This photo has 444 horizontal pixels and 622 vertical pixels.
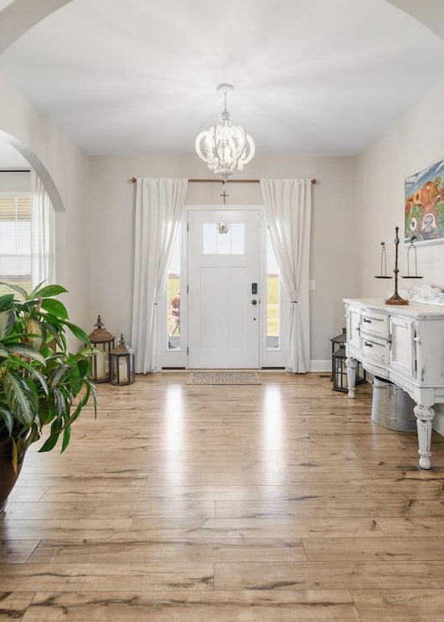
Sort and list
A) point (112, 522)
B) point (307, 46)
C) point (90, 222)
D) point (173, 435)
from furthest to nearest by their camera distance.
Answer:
point (90, 222) > point (173, 435) > point (307, 46) > point (112, 522)

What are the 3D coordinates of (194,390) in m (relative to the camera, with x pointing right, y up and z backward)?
(-0.28, -0.82, -4.59)

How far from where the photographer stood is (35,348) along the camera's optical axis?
2227mm

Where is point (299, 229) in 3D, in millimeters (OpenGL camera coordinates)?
(926, 983, -5234)

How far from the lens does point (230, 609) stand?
161cm

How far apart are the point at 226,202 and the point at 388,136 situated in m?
1.96

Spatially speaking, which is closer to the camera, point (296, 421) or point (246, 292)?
point (296, 421)

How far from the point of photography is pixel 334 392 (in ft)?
14.7

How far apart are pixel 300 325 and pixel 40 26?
3.89 metres

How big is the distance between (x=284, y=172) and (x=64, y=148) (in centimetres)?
252

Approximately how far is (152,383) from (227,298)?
4.50 ft

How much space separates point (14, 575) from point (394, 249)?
3.83 meters

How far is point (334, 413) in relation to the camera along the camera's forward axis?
381 cm

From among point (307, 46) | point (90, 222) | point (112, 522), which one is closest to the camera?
point (112, 522)

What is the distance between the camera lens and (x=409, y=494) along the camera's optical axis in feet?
7.90

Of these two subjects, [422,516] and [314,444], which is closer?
[422,516]

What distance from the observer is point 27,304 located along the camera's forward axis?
2308mm

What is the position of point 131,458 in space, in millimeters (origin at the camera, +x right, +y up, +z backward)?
(-591, -958, -2918)

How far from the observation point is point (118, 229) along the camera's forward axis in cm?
538

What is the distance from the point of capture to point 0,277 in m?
5.76

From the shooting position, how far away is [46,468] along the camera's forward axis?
2.78 meters

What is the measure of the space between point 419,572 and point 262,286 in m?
3.88

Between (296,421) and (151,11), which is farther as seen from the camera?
(296,421)
